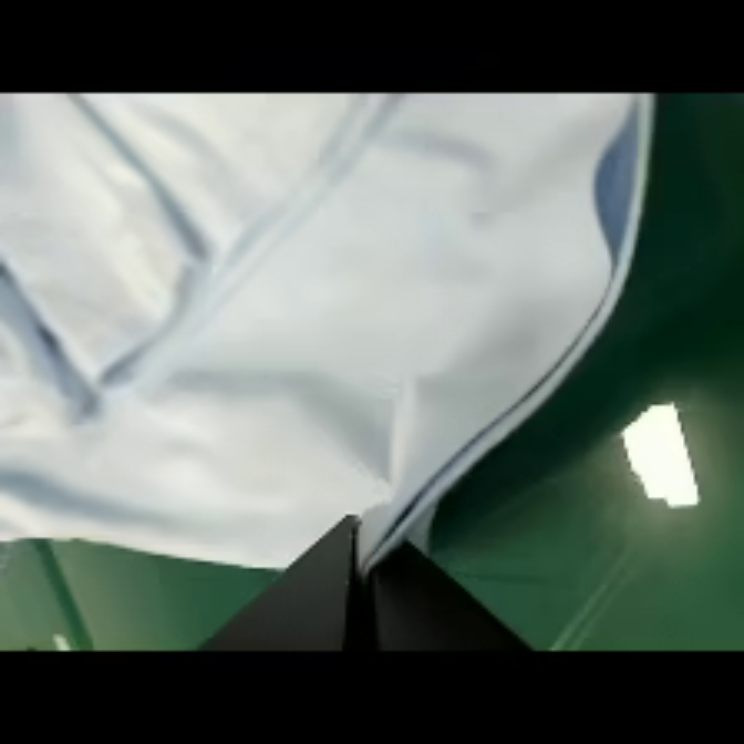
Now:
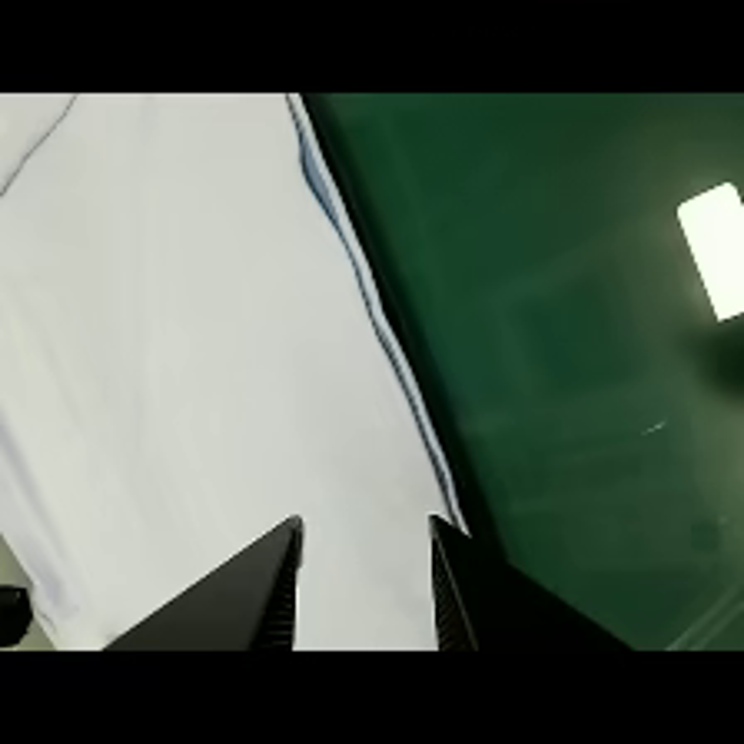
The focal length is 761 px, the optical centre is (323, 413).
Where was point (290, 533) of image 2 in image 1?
on the gripper
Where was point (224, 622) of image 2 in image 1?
on the gripper
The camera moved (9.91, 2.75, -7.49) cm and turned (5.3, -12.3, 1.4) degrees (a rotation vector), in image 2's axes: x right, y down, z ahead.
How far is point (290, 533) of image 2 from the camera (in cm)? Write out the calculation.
Match in image 1: it moves with the camera, so can't triangulate
Estimated depth ≈ 18.4 cm
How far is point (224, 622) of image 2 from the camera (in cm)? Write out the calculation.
Match in image 1: it moves with the camera, so can't triangulate
Estimated depth ≈ 13.7 cm
